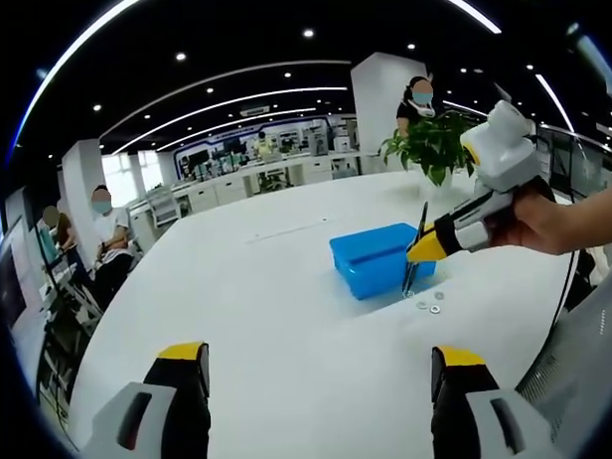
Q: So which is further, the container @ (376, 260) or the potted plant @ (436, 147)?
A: potted plant
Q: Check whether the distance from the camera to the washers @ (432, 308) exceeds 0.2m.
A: Yes
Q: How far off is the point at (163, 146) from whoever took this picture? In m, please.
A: 4.50
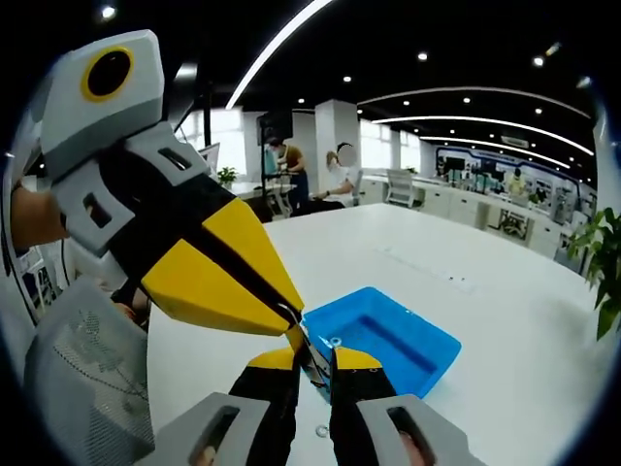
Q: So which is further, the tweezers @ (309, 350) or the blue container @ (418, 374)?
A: blue container
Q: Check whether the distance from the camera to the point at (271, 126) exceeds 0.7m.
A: Yes
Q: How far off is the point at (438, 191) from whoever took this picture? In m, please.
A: 2.17
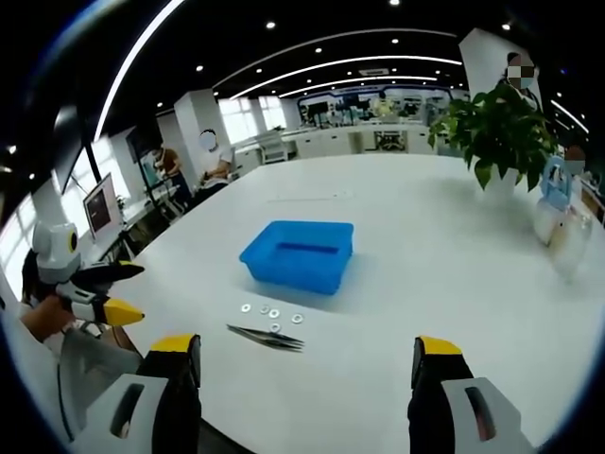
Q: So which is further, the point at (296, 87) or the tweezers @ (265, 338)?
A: point at (296, 87)
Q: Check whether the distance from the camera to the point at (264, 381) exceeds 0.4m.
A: No
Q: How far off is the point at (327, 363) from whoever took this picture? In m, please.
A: 0.20
